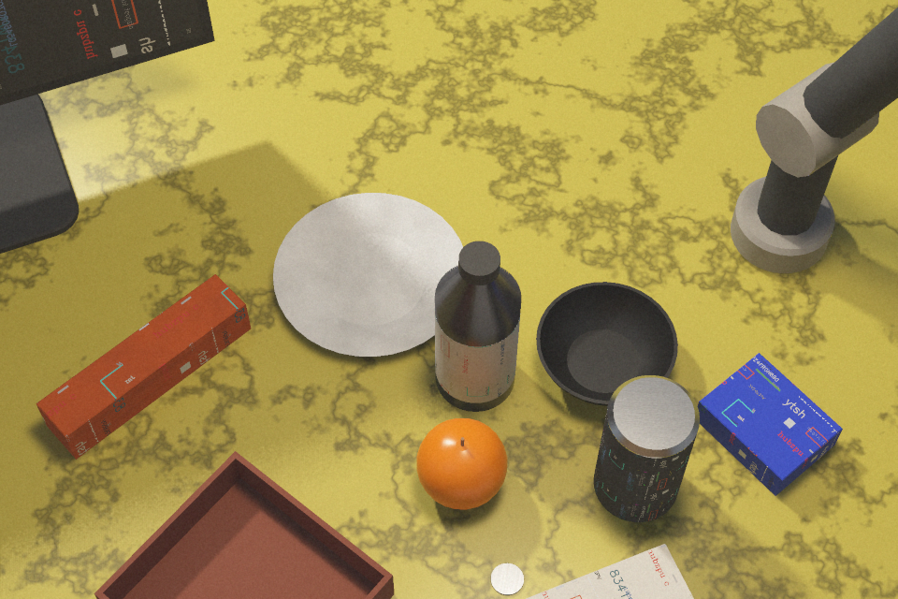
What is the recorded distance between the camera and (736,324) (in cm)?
124.7

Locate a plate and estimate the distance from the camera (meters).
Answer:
[365, 273], 1.267 meters

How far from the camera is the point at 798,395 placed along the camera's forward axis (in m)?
1.18

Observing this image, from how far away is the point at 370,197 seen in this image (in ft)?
4.25

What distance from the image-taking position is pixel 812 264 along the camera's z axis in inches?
50.03

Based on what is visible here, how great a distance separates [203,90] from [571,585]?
58.0 cm

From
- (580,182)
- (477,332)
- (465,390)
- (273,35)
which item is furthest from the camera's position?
(273,35)

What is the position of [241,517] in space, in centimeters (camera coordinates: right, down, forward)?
(-15.9, 16.7, 115.1)

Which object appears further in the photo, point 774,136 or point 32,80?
point 32,80

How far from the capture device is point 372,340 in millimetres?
1224

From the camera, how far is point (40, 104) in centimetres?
135.5

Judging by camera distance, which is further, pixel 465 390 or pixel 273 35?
pixel 273 35

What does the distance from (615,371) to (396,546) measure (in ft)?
0.76

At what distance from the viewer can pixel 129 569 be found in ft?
3.60

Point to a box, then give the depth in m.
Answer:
(144, 366), 1.178 m

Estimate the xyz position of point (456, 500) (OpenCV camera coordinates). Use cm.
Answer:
(0.6, 15.0, 112.0)

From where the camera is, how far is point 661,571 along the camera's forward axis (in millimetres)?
1108

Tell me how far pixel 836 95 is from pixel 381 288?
0.41 meters

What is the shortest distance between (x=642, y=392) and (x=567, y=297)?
168 mm
